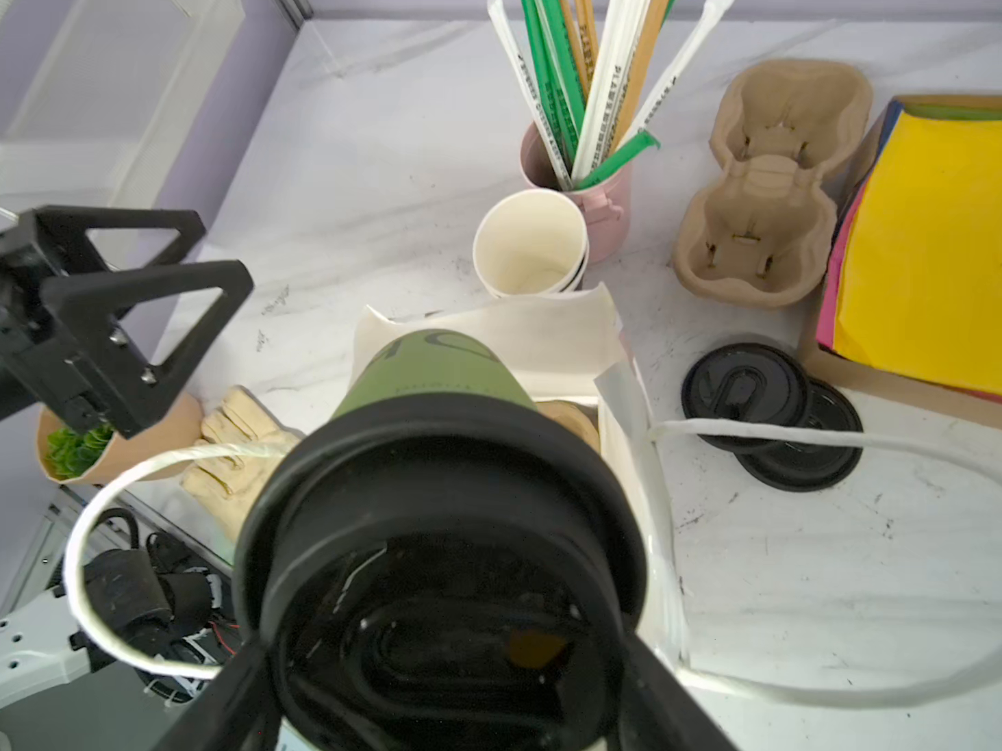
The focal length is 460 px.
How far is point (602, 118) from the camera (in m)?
0.37
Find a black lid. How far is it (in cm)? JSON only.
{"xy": [798, 467], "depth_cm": 35.6}
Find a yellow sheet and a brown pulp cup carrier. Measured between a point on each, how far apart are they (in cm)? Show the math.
Yellow sheet: at (972, 276), depth ~ 32.1 cm
Brown pulp cup carrier: at (753, 244), depth ~ 41.1 cm
Offset in the image plane ~ 10.3 cm
Depth offset = 41.1 - 32.1 = 9.0 cm
Total distance = sqrt(offset in the image plane**2 + depth offset**2) = sqrt(10.3**2 + 9.0**2) = 13.7 cm
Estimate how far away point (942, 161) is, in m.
0.34
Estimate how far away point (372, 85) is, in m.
0.64
